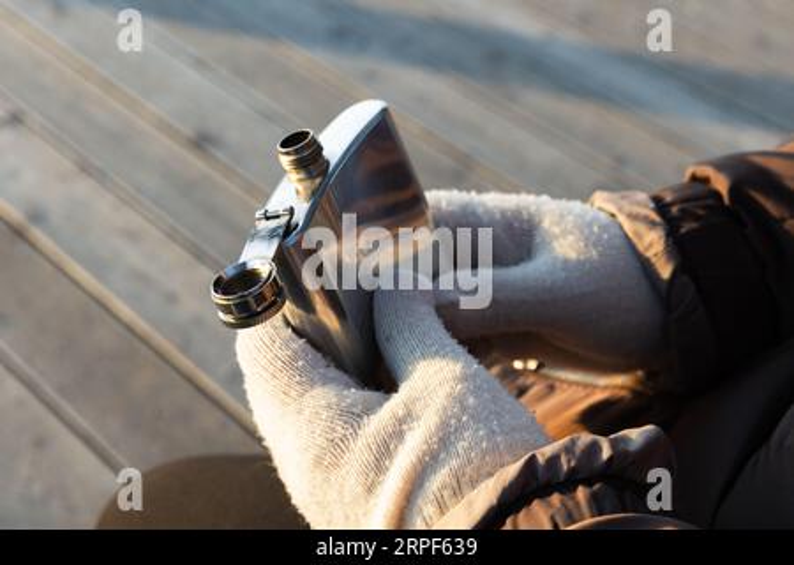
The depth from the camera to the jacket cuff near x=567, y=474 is 65cm.
